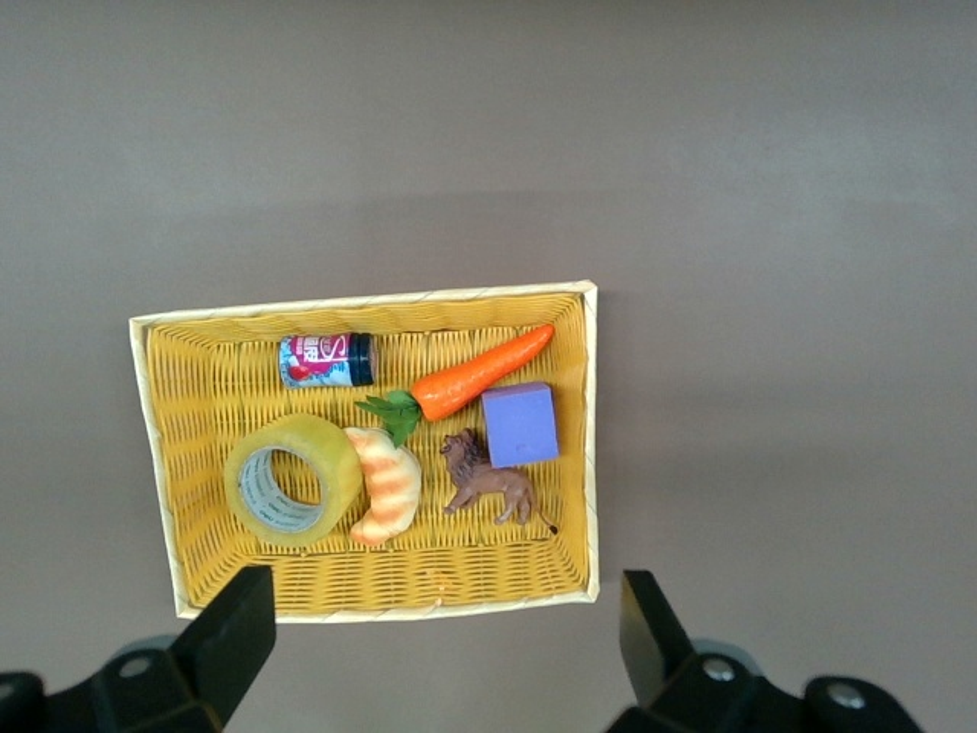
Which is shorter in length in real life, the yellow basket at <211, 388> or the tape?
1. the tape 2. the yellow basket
1.
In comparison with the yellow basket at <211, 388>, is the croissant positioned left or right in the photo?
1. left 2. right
2.
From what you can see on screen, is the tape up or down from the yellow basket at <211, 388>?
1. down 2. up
1.
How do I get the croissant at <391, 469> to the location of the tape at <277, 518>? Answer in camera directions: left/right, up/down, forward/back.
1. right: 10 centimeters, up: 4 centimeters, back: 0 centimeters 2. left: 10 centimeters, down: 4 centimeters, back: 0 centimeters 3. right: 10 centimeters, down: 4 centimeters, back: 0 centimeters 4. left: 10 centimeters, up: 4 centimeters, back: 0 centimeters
2.
